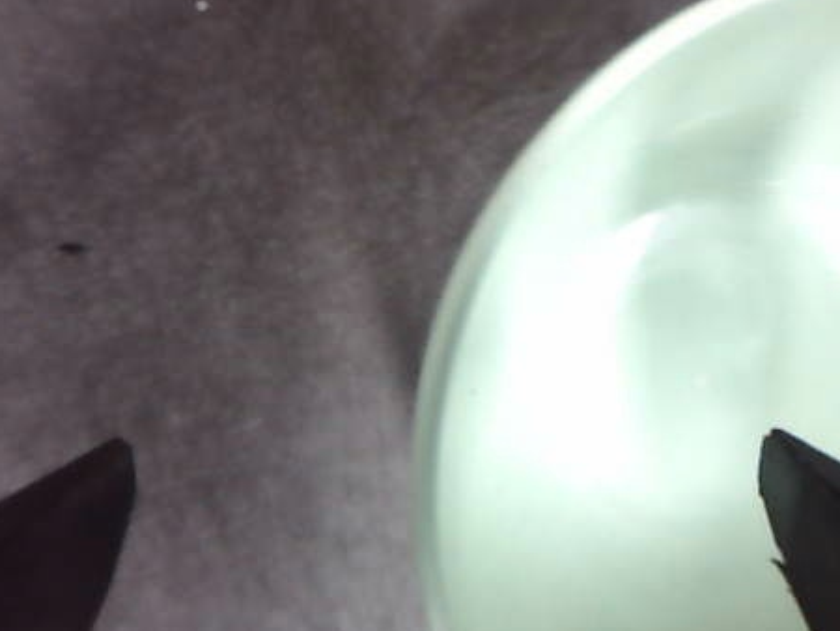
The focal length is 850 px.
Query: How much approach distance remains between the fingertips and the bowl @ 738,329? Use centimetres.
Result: About 5.0 centimetres along the axis.
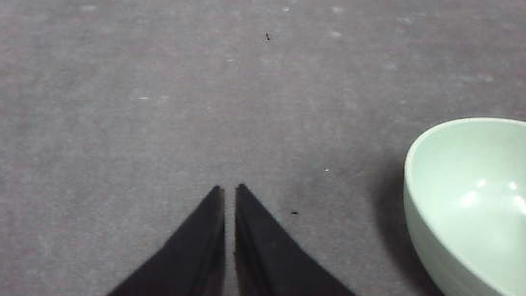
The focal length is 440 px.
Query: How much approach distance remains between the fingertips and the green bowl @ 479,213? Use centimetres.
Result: About 12.8 centimetres along the axis.
